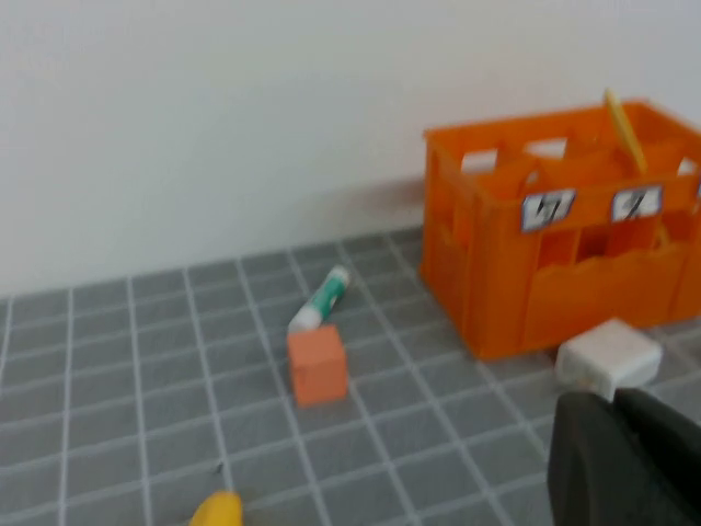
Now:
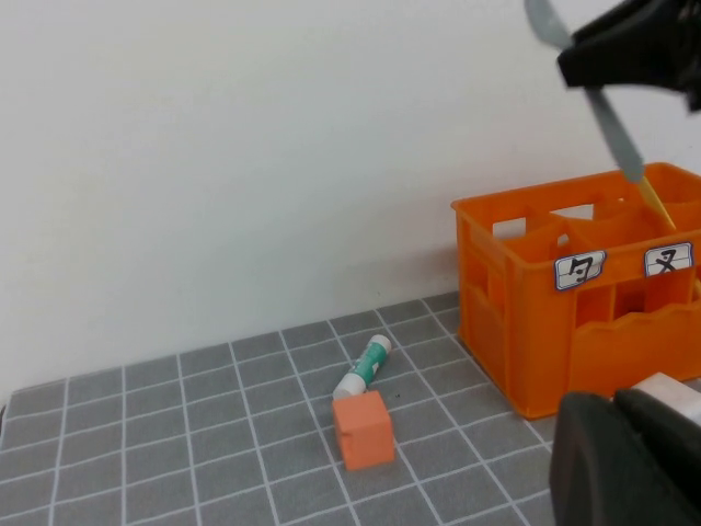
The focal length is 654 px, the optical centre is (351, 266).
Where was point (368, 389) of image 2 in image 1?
[324, 323]
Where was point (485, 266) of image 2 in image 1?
[451, 203]
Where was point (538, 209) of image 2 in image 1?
[511, 143]
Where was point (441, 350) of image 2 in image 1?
[401, 286]
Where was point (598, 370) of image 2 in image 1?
[556, 314]
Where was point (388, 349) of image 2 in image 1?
[347, 282]
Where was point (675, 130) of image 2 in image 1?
[656, 68]
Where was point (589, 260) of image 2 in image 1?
[558, 200]
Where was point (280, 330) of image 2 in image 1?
[239, 257]
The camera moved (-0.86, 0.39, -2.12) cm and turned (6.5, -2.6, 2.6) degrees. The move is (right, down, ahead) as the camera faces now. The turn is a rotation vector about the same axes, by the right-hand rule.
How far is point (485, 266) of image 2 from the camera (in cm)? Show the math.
Same point in image 1: (451, 203)
Lens distortion: small
Without the rotation = (451, 203) rotated by (-6.5, 2.6, -2.6) degrees = (480, 272)
Parallax in y = 272 - 266 = 6 px, too small to triangulate
Depth by eye ≈ 53.1 cm
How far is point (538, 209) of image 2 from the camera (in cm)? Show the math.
Same point in image 1: (511, 143)
Lens distortion: small
Without the rotation = (511, 143) rotated by (-6.5, 2.6, -2.6) degrees = (536, 210)
Parallax in x = 536 - 538 = -2 px, too small to triangulate
Depth by eye ≈ 57.4 cm
